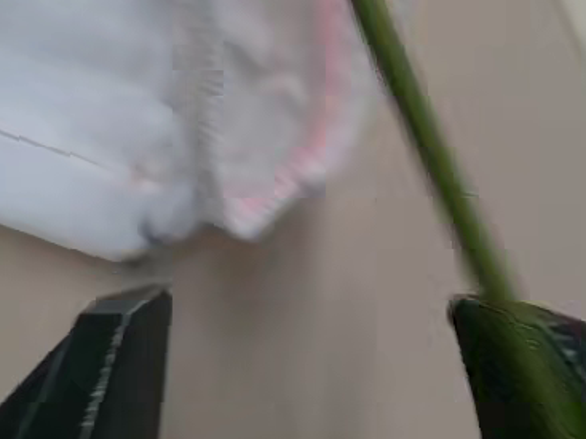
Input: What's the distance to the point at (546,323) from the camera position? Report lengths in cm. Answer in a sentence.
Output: Its depth is about 7.7 cm.
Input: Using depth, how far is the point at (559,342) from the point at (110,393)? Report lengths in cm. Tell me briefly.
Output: Best guess: 5.1 cm.
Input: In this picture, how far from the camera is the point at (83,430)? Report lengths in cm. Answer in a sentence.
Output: The camera is 6.0 cm from the point at (83,430).
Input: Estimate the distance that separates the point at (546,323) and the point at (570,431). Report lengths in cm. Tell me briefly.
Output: Straight line: 1.6 cm.
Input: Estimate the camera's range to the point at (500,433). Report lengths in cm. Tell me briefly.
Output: Roughly 7.9 cm from the viewpoint.
